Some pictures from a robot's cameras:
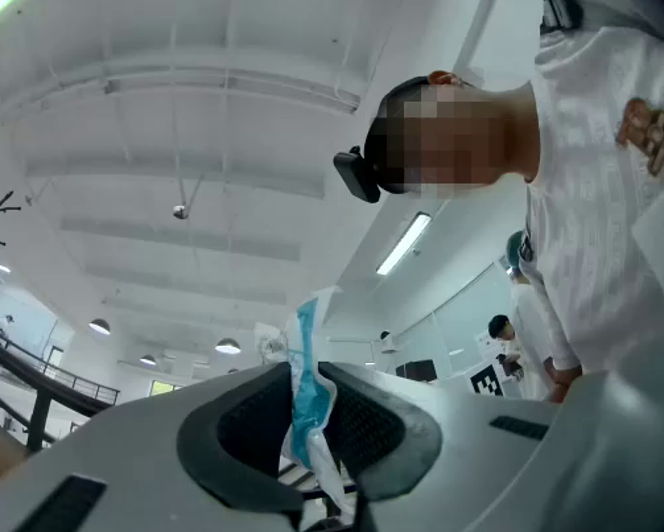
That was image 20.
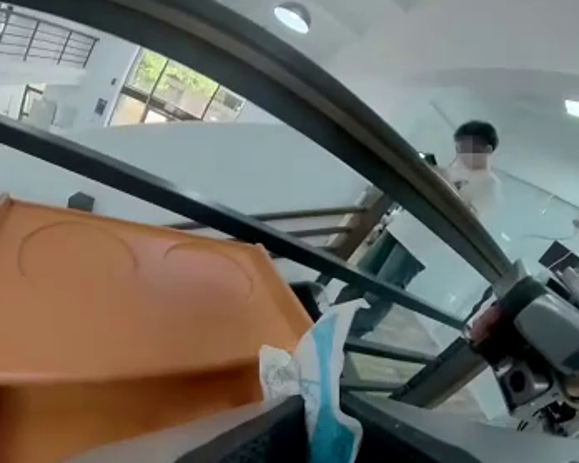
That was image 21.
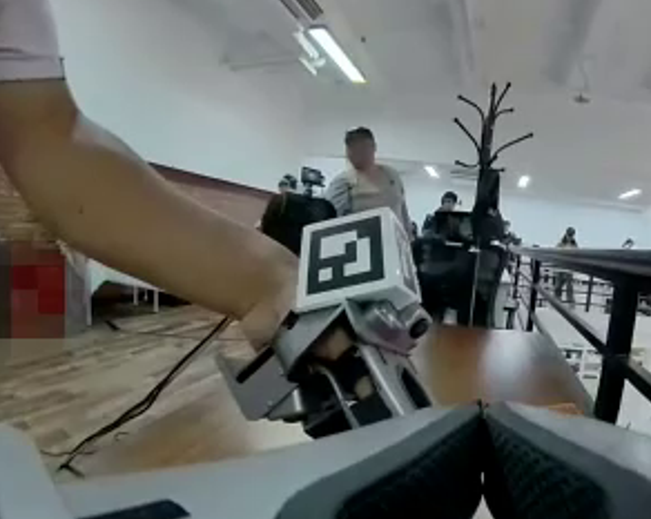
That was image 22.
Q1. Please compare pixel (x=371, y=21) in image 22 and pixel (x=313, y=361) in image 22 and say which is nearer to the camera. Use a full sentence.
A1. Of the two, pixel (x=371, y=21) in image 22 and pixel (x=313, y=361) in image 22, the one nearest the camera is pixel (x=313, y=361) in image 22.

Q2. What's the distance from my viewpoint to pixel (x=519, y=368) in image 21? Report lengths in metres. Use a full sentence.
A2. The z-distance from the camera to pixel (x=519, y=368) in image 21 is 0.11 metres.

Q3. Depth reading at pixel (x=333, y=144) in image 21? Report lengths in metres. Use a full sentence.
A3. Pixel (x=333, y=144) in image 21 lies at roughly 0.31 metres from the camera.

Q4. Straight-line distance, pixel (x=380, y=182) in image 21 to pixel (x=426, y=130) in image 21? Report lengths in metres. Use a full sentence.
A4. From pixel (x=380, y=182) in image 21 to pixel (x=426, y=130) in image 21 it is 3.98 metres.

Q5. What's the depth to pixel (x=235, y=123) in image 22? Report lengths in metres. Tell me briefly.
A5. Pixel (x=235, y=123) in image 22 sits 5.01 metres from the camera.

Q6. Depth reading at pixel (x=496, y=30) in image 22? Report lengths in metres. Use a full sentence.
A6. The range from the camera to pixel (x=496, y=30) in image 22 is 3.46 metres.

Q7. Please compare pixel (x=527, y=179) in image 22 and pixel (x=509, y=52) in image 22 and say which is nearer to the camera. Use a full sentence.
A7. When pixel (x=527, y=179) in image 22 and pixel (x=509, y=52) in image 22 are compared by distance to the camera, the closer is pixel (x=509, y=52) in image 22.

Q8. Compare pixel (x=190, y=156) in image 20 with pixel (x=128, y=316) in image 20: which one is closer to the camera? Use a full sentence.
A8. When pixel (x=190, y=156) in image 20 and pixel (x=128, y=316) in image 20 are compared by distance to the camera, the closer is pixel (x=190, y=156) in image 20.

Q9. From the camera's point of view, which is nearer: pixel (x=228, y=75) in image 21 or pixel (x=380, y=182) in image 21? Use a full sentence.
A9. Measured from the camera, the closer of pixel (x=228, y=75) in image 21 and pixel (x=380, y=182) in image 21 is pixel (x=228, y=75) in image 21.

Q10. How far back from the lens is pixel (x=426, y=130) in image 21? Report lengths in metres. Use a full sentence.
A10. Relative to the camera, pixel (x=426, y=130) in image 21 sits at a depth of 3.49 metres.

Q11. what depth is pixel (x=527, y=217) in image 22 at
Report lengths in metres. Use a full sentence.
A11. The z-distance from the camera to pixel (x=527, y=217) in image 22 is 4.97 metres.

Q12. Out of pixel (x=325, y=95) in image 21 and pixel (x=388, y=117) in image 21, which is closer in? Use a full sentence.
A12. Of pixel (x=325, y=95) in image 21 and pixel (x=388, y=117) in image 21, the camera is closer to pixel (x=325, y=95) in image 21.

